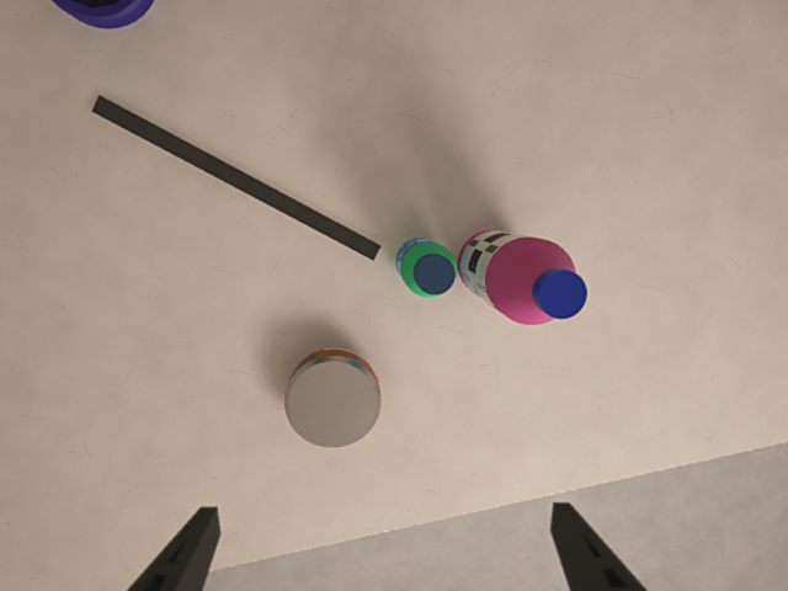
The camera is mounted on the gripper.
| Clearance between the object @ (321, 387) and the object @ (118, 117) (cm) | 8.5 |
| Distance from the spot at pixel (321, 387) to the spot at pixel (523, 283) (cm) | 21.1 |
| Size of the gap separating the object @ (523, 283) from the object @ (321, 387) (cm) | 11.4 |
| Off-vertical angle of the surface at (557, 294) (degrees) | 90 |
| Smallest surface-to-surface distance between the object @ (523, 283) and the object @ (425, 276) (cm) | 1.3 |
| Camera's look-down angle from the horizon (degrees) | 80 |
